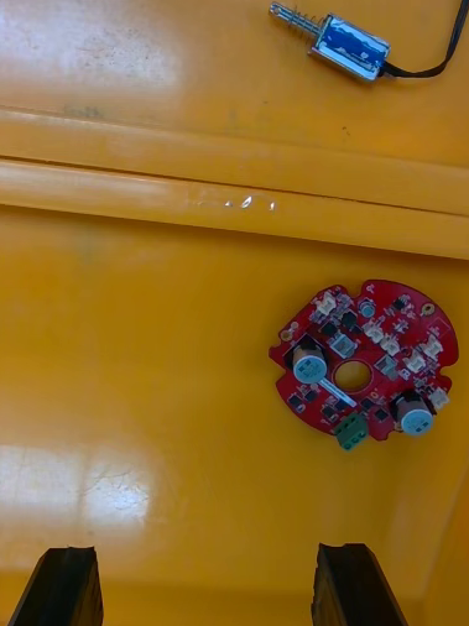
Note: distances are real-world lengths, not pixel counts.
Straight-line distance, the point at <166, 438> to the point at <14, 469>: 9.1 centimetres.
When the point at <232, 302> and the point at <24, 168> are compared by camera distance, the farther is the point at <232, 302>.
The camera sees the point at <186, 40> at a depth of 21.4 centimetres.
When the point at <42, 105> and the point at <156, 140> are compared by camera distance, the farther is the point at <42, 105>.
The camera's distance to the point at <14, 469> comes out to 27.0 centimetres.
